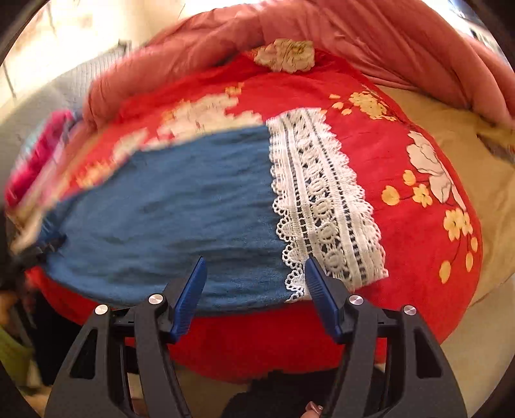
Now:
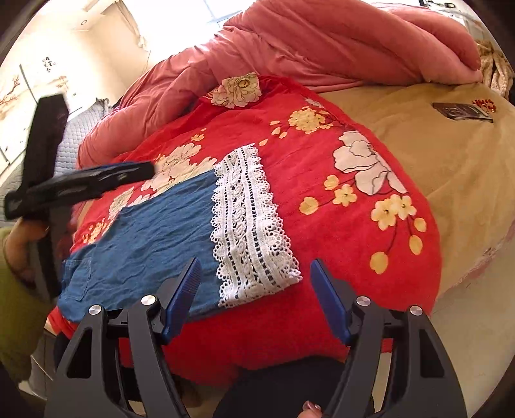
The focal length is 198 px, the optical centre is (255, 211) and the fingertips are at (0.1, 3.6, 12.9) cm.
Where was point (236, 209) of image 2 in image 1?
[310, 178]
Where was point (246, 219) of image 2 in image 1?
[331, 195]
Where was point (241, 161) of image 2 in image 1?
[308, 123]
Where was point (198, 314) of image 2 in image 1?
[250, 309]
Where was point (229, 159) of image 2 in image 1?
[287, 118]
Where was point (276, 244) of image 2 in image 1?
[375, 237]
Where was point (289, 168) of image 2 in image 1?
[362, 147]
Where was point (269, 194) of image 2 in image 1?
[352, 170]
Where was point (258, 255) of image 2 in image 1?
[353, 247]
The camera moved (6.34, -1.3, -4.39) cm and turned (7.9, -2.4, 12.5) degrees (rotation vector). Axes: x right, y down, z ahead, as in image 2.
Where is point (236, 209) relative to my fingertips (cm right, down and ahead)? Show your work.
Match in image 1: (310, 178)
Lens distortion: small
Without the rotation = (310, 178) rotated by (-7.9, 2.4, -12.5) degrees = (312, 193)
Shift in x = 312 - 236 = 76 px
Pixels from centre = 312 - 255 = 57 px
Depth = (focal length · move right - pixels from centre · move ahead) / shift = (198 · 6.34 - 57 · (-4.39)) / 76 = (1255.32 - (-250.23)) / 76 = 1505.55 / 76 = 19.8 cm
Right of the camera = (x - centre x) · depth / focal length = (236 - 255) · 19.8 / 198 = -1.9 cm
Down from the camera = (y - centre y) · depth / focal length = (209 - 211) · 19.8 / 198 = -0.2 cm
From the fingertips = (right, down, depth) - fingertips = (-1.9, -0.2, 19.8) - (0.1, 3.6, 12.9) = (-2.0, -3.8, 6.9) cm
Between the fingers? no
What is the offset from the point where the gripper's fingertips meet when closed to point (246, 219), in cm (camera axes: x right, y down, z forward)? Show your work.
Match in image 1: (331, 195)
Lens distortion: small
Without the rotation = (331, 195) rotated by (-7.9, 2.4, -12.5) degrees = (338, 205)
Shift in x = 338 - 246 = 92 px
Pixels from centre = 338 - 255 = 83 px
Depth = (focal length · move right - pixels from centre · move ahead) / shift = (198 · 6.34 - 83 · (-4.39)) / 92 = (1255.32 - (-364.37)) / 92 = 1619.69 / 92 = 17.6 cm
Right of the camera = (x - centre x) · depth / focal length = (246 - 255) · 17.6 / 198 = -0.8 cm
Down from the camera = (y - centre y) · depth / focal length = (219 - 211) · 17.6 / 198 = 0.7 cm
From the fingertips = (right, down, depth) - fingertips = (-0.8, 0.7, 17.6) - (0.1, 3.6, 12.9) = (-0.9, -2.9, 4.7) cm
Between the fingers? no
